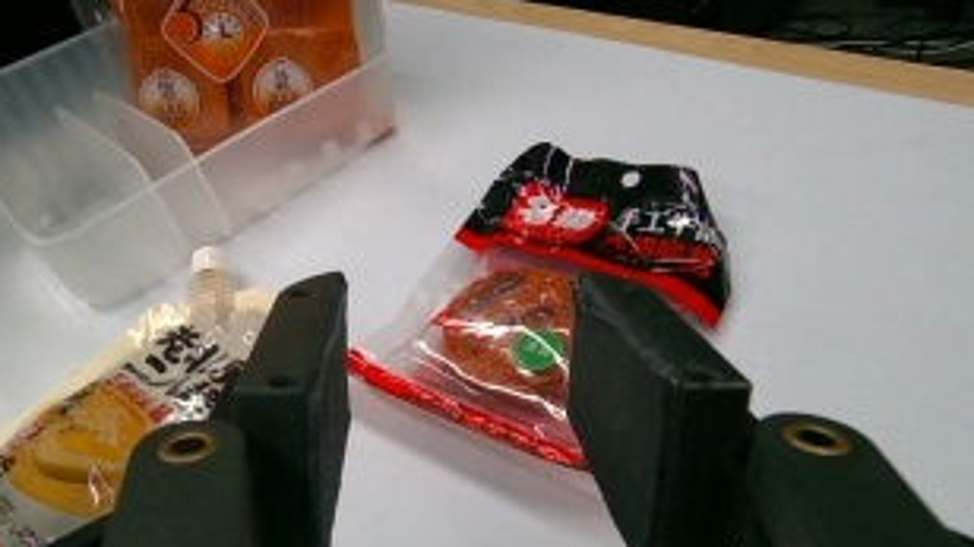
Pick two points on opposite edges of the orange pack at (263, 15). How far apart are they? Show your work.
True size ≈ 12.9 cm
Endpoints: (126, 28), (349, 7)
Size in the image = √((349 − 126)² + (28 − 7)²) = 224 px
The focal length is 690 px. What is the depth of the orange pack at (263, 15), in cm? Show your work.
Distance = focal length × true size / size in the image = 690 × 12.9 / 224 = 39.7 cm
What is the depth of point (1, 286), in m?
0.390
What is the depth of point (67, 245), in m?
0.315
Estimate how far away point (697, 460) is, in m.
0.072
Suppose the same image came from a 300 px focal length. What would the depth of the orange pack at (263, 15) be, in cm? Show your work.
Distance = focal length × true size / size in the image = 300 × 12.9 / 224 = 17.3 cm
